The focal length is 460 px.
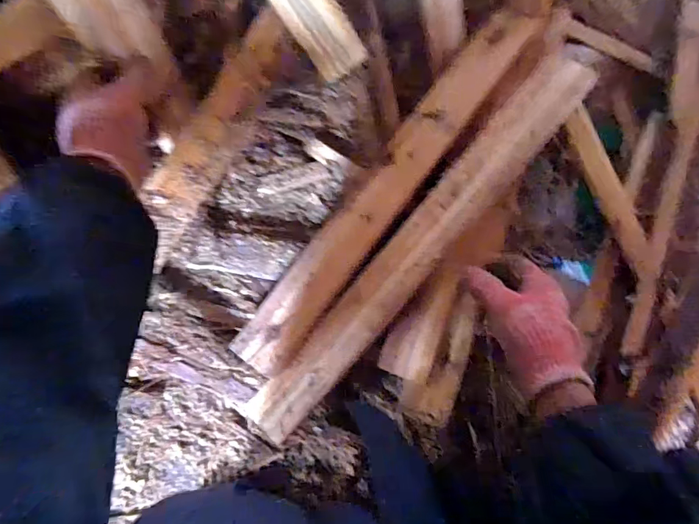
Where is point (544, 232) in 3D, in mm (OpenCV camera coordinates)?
(239, -37, 556)

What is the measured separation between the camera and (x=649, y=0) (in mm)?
578

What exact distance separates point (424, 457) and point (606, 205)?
344mm

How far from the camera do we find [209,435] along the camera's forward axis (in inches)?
20.07

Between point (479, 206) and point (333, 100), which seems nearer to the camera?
point (479, 206)

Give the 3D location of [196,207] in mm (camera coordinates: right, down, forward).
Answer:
(-157, -56, 472)

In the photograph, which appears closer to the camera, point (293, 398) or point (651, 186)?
point (293, 398)

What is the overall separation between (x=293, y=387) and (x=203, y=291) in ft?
0.472

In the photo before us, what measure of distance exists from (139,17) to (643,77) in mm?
559

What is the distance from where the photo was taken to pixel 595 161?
0.491m

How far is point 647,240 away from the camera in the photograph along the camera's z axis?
47.1 centimetres

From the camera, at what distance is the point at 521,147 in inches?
18.64

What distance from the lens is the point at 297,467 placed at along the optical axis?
0.514 meters

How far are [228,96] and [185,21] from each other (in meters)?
0.106

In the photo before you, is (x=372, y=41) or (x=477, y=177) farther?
(x=372, y=41)

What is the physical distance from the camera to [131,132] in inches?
14.99

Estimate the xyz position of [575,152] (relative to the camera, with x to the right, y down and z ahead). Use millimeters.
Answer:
(249, -121, 499)

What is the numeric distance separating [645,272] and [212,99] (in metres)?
0.476

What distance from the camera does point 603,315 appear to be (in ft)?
1.597

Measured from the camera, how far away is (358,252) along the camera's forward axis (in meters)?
0.467

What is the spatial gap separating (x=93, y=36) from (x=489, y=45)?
0.393m
